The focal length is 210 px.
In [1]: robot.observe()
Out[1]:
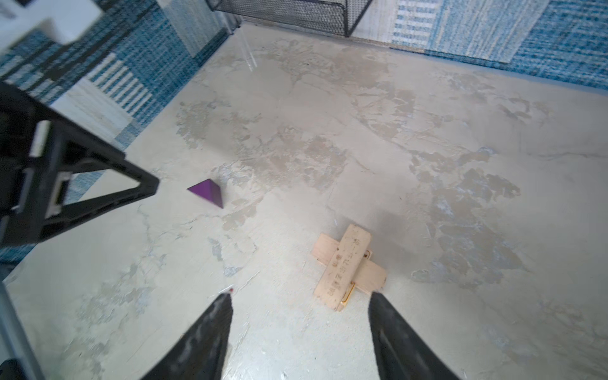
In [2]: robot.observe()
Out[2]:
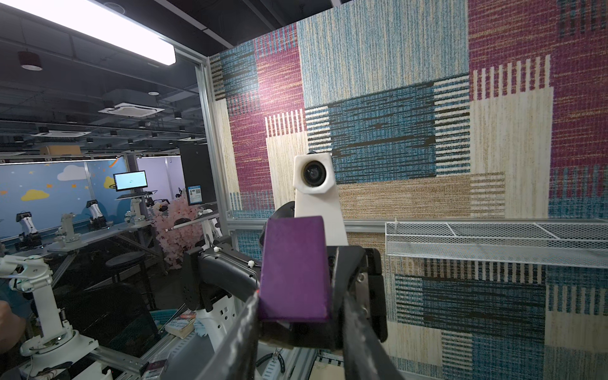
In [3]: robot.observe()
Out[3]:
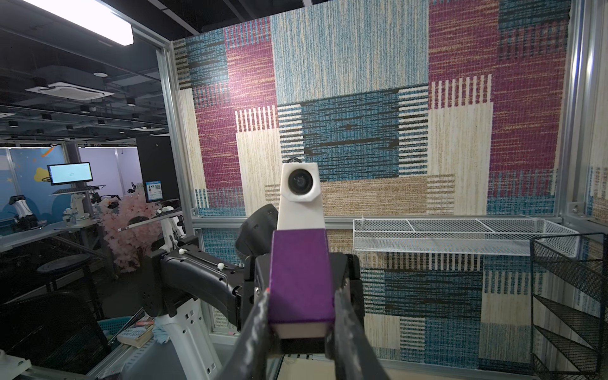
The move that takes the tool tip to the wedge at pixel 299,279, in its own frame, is 0.1 cm right, 0.9 cm up and 0.7 cm forward.
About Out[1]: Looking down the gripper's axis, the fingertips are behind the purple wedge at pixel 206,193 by 22.6 cm.
